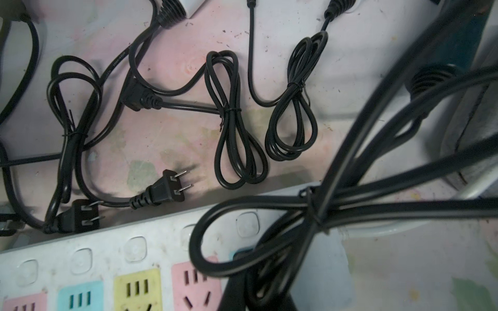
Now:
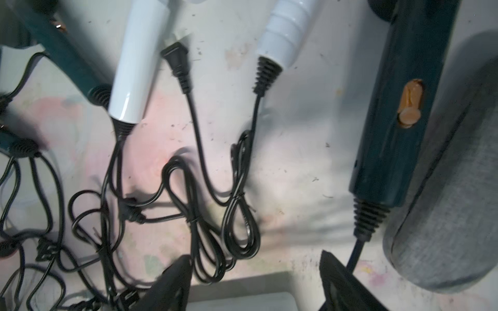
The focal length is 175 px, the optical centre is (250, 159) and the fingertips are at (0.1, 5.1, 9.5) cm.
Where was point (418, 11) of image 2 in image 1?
out of view
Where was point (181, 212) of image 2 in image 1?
[215, 105]
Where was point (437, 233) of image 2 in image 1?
out of view
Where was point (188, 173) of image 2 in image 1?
[236, 68]
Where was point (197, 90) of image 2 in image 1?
[261, 8]
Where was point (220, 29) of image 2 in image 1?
out of view
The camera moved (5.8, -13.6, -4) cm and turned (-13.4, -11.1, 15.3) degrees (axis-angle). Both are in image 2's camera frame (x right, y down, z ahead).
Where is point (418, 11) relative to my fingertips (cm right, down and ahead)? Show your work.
Match in image 1: out of view, so can't triangulate
Estimated depth ≈ 10.3 cm
Right of the camera ≈ 9.9 cm
Down from the camera ≈ -8.2 cm
From the fingertips = (right, down, depth) − fingertips = (9.9, -8.2, 10.3) − (0.1, 5.1, 9.5) = (9.8, -13.3, 0.8) cm
Between the fingers? no
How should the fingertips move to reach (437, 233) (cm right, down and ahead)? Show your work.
Match in image 1: out of view, so can't triangulate
Estimated depth ≈ 11.3 cm
Right of the camera ≈ 12.2 cm
Down from the camera ≈ 4.4 cm
From the fingertips = (right, down, depth) − fingertips = (12.2, 4.4, 11.3) − (0.1, 5.1, 9.5) = (12.1, -0.7, 1.8) cm
Between the fingers? no
